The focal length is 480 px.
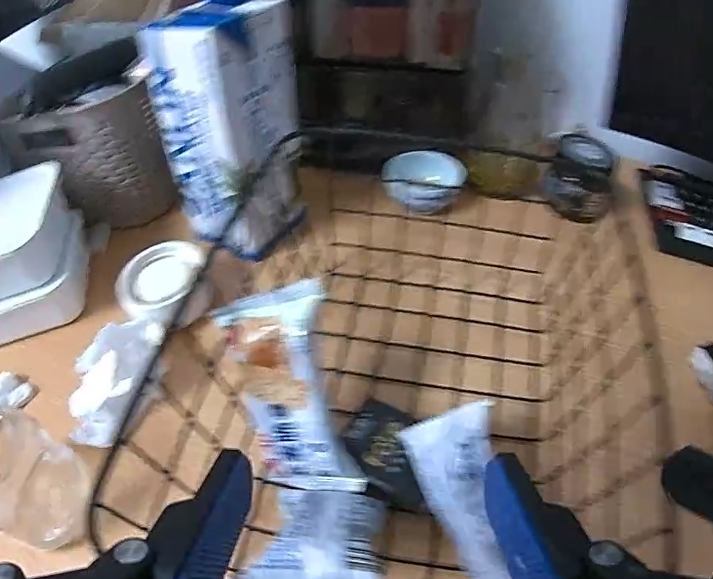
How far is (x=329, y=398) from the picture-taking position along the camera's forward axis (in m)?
0.303

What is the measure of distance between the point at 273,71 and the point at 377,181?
16.5 centimetres

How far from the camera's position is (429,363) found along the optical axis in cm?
32.3

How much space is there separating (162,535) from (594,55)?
504 millimetres

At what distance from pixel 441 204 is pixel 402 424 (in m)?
0.210

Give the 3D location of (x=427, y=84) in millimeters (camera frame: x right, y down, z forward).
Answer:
(58, -173, 367)

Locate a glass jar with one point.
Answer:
[9, 482]

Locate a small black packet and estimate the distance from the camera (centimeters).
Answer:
(383, 436), 25.7 centimeters

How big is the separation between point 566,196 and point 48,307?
17.48 inches

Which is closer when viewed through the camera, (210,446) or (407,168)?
(210,446)

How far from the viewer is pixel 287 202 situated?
371 mm

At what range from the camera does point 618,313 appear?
1.134 feet

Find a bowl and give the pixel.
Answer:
[423, 179]

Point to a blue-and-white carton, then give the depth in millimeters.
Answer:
(225, 120), 276 millimeters

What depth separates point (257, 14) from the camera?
253mm

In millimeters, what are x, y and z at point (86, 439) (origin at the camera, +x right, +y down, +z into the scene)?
(-180, 95, 263)

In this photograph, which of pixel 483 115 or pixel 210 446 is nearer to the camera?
pixel 210 446

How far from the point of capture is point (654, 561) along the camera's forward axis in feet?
0.676

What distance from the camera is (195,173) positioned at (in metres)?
0.316

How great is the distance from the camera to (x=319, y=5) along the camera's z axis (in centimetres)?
32.6
